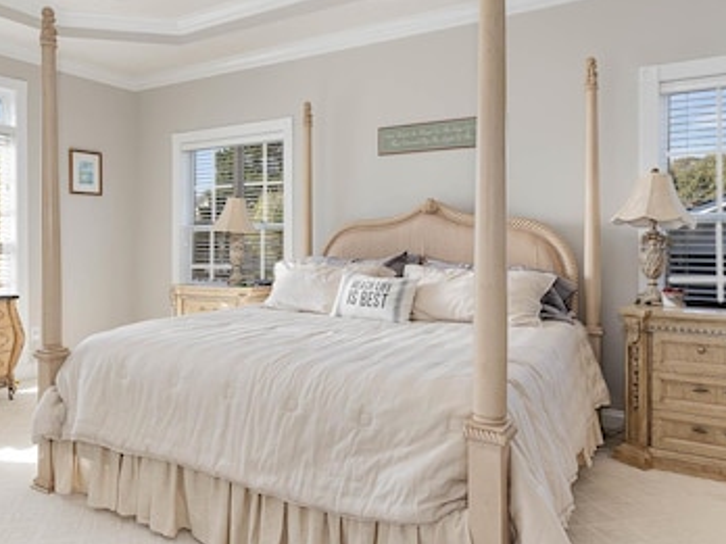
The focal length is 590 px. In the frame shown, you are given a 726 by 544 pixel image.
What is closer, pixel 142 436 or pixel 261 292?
pixel 142 436

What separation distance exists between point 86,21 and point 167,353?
10.8ft

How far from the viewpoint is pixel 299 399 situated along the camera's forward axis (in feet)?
6.79

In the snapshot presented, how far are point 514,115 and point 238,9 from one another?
7.04ft

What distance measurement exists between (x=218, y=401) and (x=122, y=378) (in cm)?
54

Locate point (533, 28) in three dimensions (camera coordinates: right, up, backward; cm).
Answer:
(110, 161, -398)

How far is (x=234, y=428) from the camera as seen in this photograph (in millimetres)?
2171

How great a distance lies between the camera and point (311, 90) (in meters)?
4.79

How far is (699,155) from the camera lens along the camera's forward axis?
3688 mm

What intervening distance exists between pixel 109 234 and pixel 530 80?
3.99 m

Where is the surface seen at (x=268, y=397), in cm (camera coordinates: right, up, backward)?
(-35, -45, -213)

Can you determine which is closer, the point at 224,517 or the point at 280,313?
the point at 224,517

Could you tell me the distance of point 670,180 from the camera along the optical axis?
3.38 m

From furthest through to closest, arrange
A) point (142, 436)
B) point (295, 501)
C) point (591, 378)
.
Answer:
point (591, 378), point (142, 436), point (295, 501)

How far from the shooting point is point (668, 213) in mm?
3285

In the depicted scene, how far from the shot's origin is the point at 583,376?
3.21m

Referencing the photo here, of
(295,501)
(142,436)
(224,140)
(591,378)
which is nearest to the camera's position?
(295,501)

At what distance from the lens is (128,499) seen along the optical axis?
8.17 feet

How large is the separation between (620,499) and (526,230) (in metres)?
1.68

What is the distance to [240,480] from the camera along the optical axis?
2122 millimetres

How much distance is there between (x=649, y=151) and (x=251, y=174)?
10.2 ft

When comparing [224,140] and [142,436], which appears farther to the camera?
[224,140]

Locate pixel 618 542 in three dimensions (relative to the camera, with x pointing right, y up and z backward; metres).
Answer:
(1.00, -1.07, -2.49)
